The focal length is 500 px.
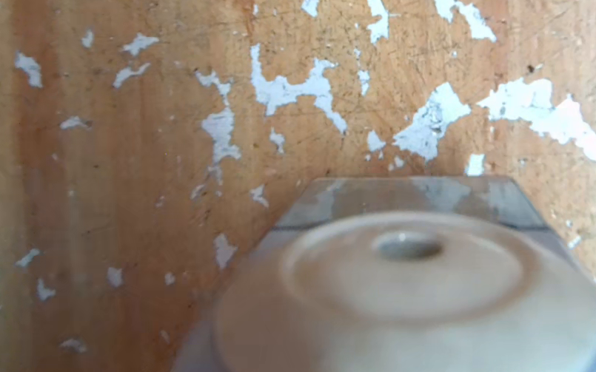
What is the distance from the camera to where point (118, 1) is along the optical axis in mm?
158

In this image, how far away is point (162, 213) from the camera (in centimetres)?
16.8

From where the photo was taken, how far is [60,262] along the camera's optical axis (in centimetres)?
17.9

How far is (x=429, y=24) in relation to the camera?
0.136 metres

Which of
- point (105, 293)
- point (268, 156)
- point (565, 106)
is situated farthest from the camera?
point (105, 293)

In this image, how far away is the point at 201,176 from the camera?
0.162m

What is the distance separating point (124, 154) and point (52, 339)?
59 millimetres

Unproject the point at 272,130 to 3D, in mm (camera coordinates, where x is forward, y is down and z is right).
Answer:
(154, -16, -6)

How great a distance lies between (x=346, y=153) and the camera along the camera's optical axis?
0.150m

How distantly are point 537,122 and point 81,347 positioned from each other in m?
0.153

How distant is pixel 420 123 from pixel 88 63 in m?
0.102

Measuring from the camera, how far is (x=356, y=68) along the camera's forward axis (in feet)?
0.472

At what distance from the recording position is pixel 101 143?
0.168 m

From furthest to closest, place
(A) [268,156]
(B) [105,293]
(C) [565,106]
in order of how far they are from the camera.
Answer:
(B) [105,293]
(A) [268,156]
(C) [565,106]

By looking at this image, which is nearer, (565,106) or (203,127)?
(565,106)

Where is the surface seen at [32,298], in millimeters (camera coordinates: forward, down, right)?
(184, 29, -78)

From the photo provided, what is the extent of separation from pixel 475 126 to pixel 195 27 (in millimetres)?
88

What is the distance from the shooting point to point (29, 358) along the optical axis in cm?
18.8

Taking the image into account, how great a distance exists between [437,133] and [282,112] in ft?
0.153

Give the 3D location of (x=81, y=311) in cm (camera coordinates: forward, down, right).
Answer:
(18.0, 3.3, -6.2)

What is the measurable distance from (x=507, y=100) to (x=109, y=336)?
0.138 m
